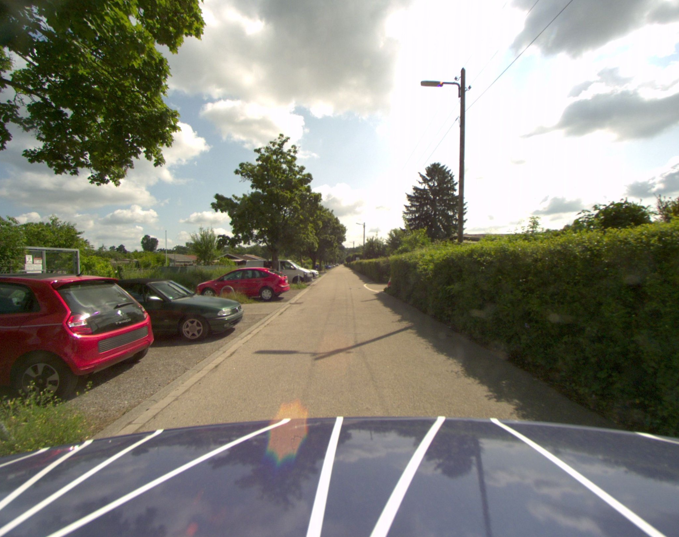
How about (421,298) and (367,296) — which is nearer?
(421,298)

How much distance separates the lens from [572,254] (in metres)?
3.65

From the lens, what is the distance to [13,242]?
29.9 feet

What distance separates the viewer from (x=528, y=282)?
433 centimetres

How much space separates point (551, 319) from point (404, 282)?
8.05 m

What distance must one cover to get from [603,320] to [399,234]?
1898 inches

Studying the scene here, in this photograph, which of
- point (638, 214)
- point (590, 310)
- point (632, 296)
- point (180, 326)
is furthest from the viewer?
point (180, 326)

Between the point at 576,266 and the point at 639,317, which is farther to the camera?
the point at 576,266

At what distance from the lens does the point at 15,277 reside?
917cm

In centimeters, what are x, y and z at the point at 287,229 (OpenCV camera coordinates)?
(-322, -243, 1851)

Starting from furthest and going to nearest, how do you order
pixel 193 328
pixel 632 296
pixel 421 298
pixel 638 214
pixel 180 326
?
pixel 421 298 → pixel 180 326 → pixel 193 328 → pixel 638 214 → pixel 632 296

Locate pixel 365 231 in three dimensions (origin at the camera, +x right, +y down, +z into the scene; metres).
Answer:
(4.03, -5.72, 46.22)

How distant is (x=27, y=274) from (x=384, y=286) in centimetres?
1629

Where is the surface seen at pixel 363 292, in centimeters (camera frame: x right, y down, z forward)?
(131, 130, 1668)

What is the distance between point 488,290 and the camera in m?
5.27

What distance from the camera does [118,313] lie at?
451 cm

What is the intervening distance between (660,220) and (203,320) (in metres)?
7.33

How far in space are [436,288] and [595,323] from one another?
15.5ft

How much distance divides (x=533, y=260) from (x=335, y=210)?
4550 centimetres

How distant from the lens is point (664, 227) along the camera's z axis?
3455 mm

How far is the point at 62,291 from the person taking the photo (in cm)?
403

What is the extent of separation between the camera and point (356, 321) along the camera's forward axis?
8.74 meters

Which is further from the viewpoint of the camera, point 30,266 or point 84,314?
point 30,266
